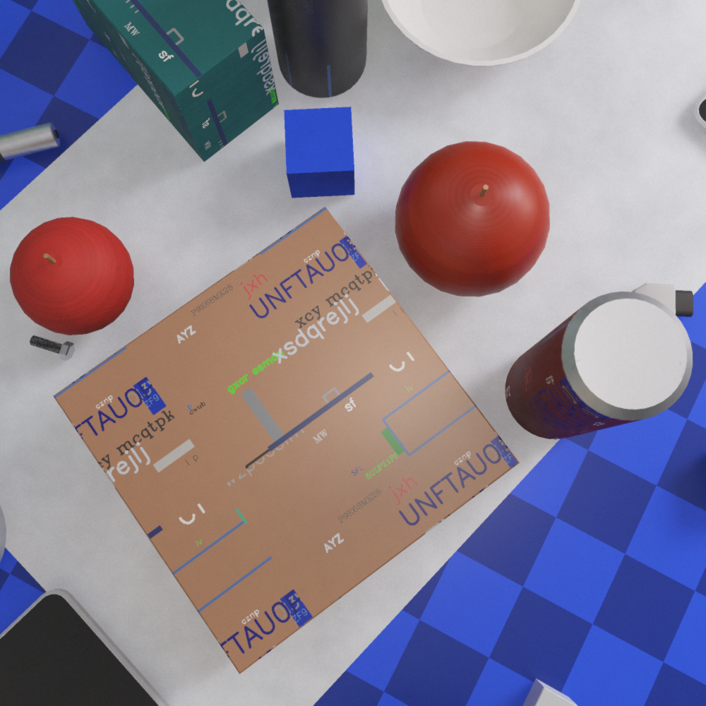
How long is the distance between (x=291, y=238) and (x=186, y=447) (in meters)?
0.117

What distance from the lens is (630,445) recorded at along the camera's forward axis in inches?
17.68

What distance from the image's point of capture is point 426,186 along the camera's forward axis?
0.404 meters

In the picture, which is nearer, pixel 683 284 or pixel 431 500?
pixel 431 500

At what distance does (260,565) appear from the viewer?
0.382m

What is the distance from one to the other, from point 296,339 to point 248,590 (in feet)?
0.403

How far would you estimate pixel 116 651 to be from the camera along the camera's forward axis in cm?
42.5

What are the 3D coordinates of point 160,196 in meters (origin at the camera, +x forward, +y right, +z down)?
(0.474, -0.113, -0.092)

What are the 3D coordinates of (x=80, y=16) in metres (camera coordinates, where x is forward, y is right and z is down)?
(0.494, -0.167, -0.207)

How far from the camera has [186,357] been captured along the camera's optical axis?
1.310 feet

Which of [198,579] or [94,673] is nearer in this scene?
[198,579]

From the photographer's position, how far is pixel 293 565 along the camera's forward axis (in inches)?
15.05

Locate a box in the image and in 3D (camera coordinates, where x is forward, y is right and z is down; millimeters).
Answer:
(284, 436), at (393, -34, 41)

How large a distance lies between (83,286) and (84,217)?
0.263 ft

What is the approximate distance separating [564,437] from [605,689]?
13.6cm

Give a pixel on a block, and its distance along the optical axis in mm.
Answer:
(319, 152), 439 mm

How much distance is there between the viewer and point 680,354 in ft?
1.054

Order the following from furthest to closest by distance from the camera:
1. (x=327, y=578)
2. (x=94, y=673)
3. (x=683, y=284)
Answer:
(x=683, y=284) > (x=94, y=673) > (x=327, y=578)

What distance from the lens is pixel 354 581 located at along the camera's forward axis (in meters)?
0.381
